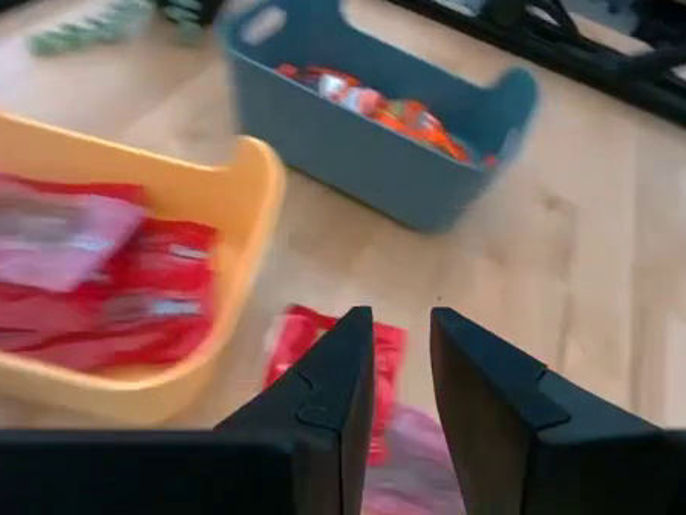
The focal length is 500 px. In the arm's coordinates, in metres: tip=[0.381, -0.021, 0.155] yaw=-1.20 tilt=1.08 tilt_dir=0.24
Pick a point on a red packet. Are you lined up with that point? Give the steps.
Red packet: at (388, 365)
Where the gripper would land if lowered straight down: (307, 505)
Offset right in the image ≈ 0.037 m
Offset up in the image ≈ 0.067 m
Image right, in the arm's axes = (cos(yaw), sin(yaw)) = (cos(-1.20), sin(-1.20)) = (0.362, -0.932)
Image up, in the arm's axes = (-sin(yaw), cos(yaw)) = (0.932, 0.362)
Move = offset right · image right + offset up · image up = 0.037 · (0.362, -0.932) + 0.067 · (0.932, 0.362) = (0.076, -0.010) m
Goal = tip + move = (0.381, -0.021) + (0.076, -0.010) = (0.457, -0.031) m
Length of the move = √(0.076² + (-0.010)²) = 0.077 m
Lined up (within 0.02 m)? 0.077 ≥ 0.02, so no
